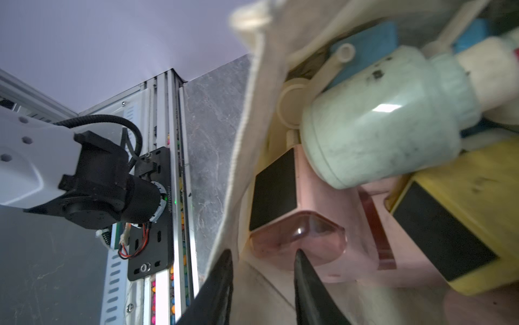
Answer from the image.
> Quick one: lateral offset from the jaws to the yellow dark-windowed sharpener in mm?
83 millimetres to the right
